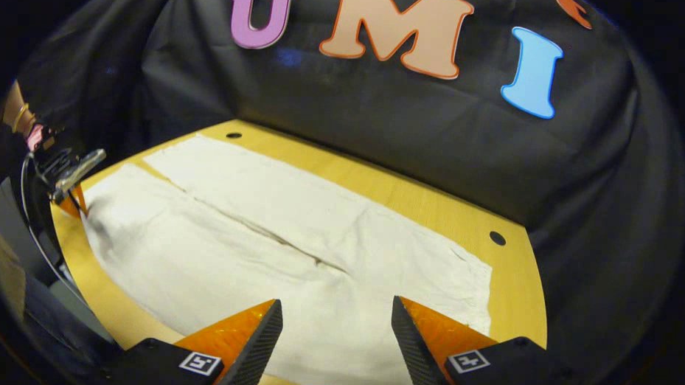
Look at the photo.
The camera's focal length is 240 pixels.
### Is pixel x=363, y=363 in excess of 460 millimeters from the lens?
nope

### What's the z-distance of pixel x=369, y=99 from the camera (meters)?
0.542

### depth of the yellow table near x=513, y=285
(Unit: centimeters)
35.4

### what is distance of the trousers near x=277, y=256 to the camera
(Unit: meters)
0.327

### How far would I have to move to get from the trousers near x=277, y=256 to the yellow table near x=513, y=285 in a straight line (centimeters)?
46.0

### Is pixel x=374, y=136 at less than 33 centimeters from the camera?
nope

